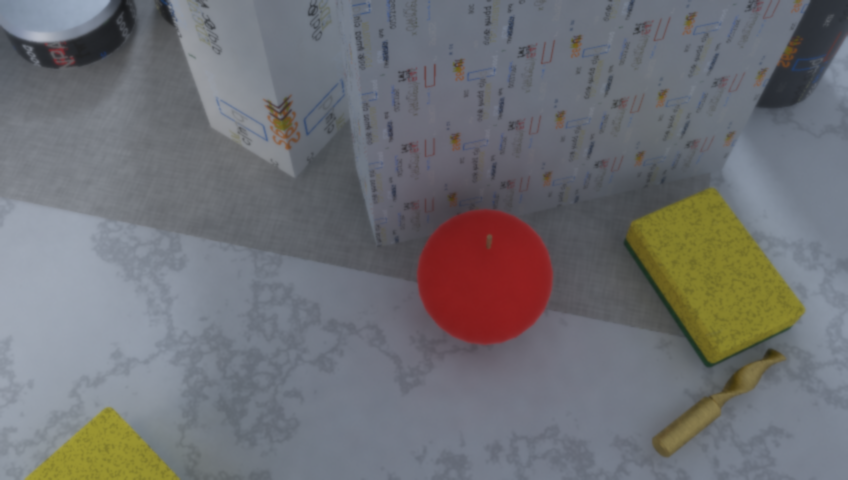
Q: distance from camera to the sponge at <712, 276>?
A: 0.483 m.
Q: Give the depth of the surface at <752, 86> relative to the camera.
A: 0.471 m.
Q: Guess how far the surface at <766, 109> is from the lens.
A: 0.570 m.
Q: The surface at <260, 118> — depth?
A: 0.507 m.
